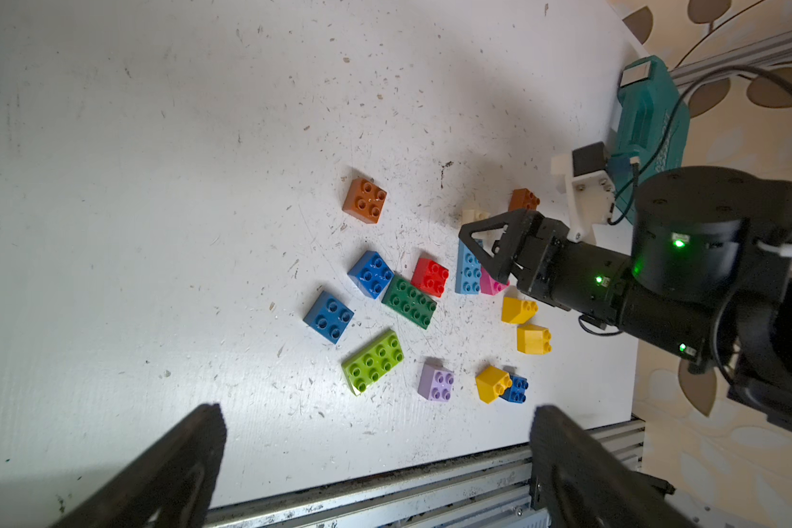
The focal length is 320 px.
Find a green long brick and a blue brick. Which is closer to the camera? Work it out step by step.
Green long brick: pixel (381, 355), depth: about 32.1 cm
Blue brick: pixel (330, 317), depth: about 28.6 cm
Depths: 28.6 < 32.1
Closer: blue brick
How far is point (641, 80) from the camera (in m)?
0.553
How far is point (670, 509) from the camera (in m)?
0.059
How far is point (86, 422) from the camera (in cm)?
21.5
